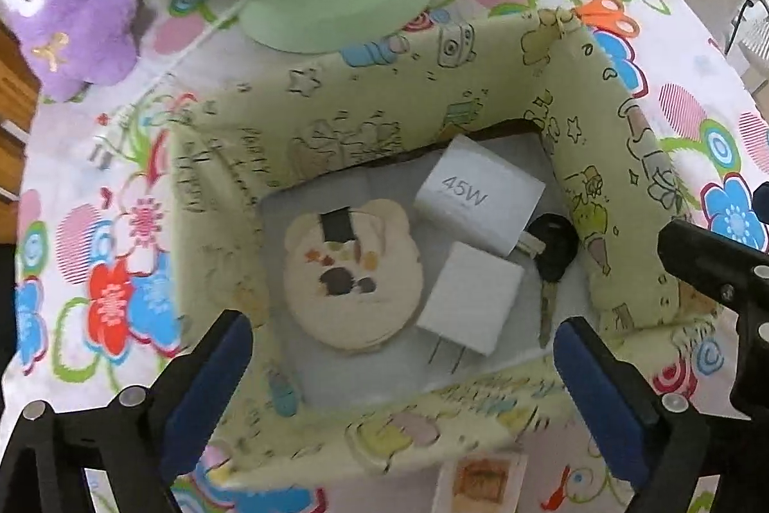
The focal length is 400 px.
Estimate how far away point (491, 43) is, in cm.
16.1
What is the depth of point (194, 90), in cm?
27.3
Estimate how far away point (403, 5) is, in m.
0.28
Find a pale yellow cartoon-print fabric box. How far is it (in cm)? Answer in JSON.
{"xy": [291, 126], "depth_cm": 17.0}
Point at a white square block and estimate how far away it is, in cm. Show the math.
Pixel: (469, 303)
Edges: (453, 341), (490, 255)
Span in the image = √((490 − 453)² + (341 − 255)²) = 94 px
Real span ≈ 4.5 cm
Depth = focal length × real span / span in the image = 400 × 4.5 / 94 = 19.1 cm
